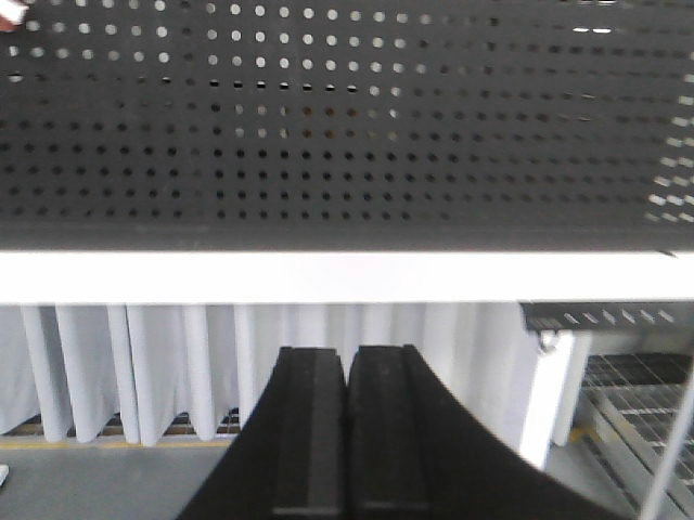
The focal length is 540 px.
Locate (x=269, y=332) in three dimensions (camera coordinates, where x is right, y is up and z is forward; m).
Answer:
(-0.176, -0.209, 1.261)

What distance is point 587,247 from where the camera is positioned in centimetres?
45.5

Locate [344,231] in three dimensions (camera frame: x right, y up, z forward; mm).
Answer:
(0, 9, 424)

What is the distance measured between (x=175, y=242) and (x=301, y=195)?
4.06 inches

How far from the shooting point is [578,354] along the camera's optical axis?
1.293 meters

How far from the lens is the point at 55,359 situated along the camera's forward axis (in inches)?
48.91

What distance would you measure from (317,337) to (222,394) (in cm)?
30.3

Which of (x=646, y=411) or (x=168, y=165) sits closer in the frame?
(x=168, y=165)

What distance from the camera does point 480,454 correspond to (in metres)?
0.077

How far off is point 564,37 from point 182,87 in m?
0.270

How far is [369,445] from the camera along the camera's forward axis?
81 millimetres

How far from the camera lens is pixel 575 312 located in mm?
439

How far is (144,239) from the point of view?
1.343 feet

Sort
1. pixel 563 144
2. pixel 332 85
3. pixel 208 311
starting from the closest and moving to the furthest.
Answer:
1. pixel 332 85
2. pixel 563 144
3. pixel 208 311

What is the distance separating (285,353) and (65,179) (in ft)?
1.104

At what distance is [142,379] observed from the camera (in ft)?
4.097

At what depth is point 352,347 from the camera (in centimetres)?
125.1

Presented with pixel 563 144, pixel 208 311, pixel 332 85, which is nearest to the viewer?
pixel 332 85

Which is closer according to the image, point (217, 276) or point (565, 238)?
point (217, 276)

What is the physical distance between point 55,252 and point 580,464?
138.0 centimetres

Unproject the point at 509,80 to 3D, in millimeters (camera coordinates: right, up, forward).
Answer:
(119, 118, 391)

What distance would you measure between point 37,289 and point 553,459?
52.79 inches

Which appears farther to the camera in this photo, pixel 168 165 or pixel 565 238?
pixel 565 238
